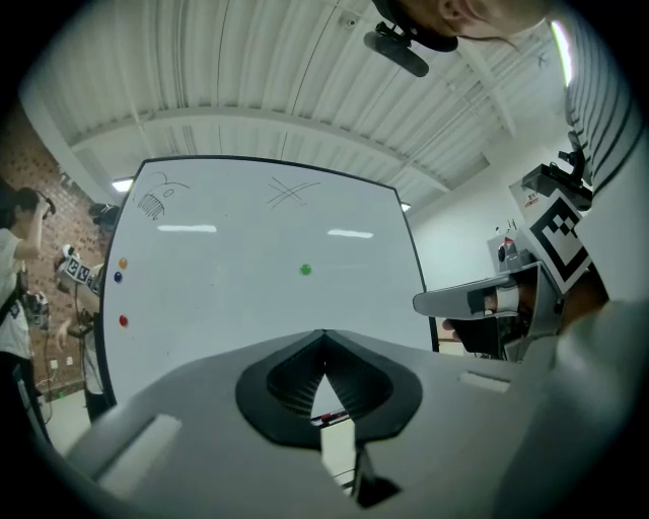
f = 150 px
Input: How far back from the lens is the spot at pixel 325,149?
Output: The spot at pixel 325,149 sits about 1770 millimetres away.
Input: Next: the spot at pixel 272,344 or the spot at pixel 265,327, which is closer to the camera?
Output: The spot at pixel 272,344 is nearer.
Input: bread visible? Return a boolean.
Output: false
Input: Please tell me the depth of the whiteboard near 254,303 as seen from the camera. Write "null" for anything that's not in the picture.
Output: It's roughly 374 millimetres from the lens.
